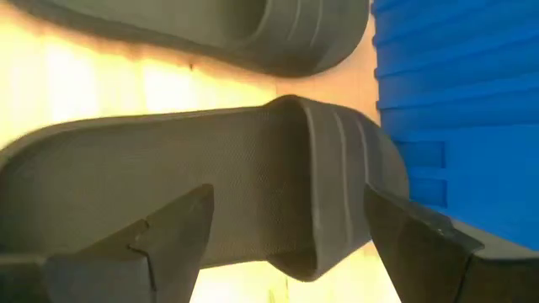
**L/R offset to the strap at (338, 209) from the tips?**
Right by 3.0cm.

